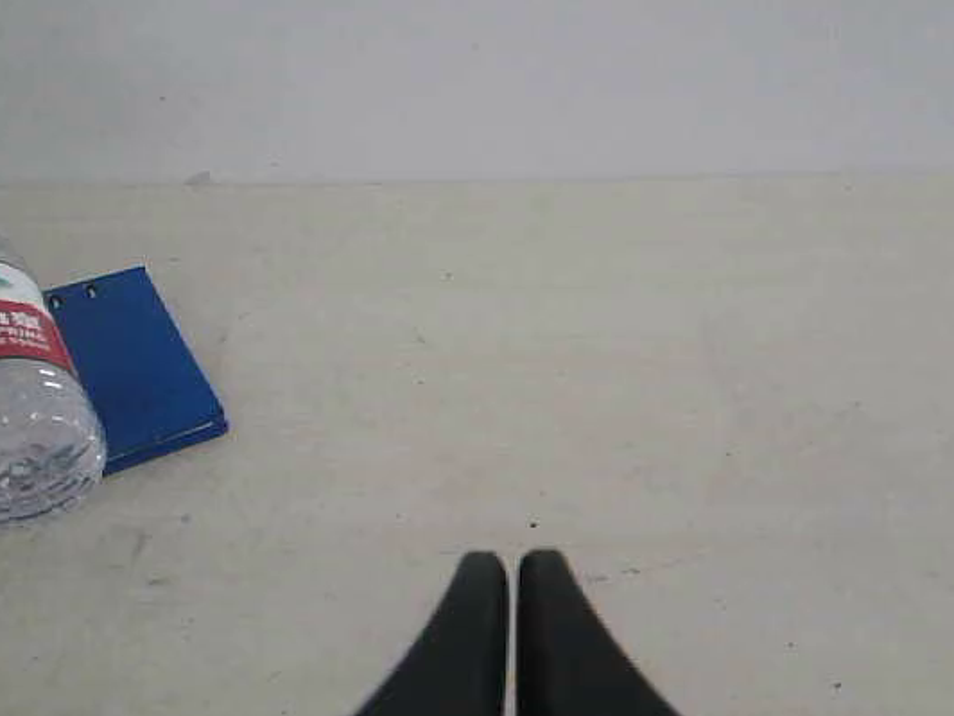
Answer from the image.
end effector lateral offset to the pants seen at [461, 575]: not in this picture
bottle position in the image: [6, 386]
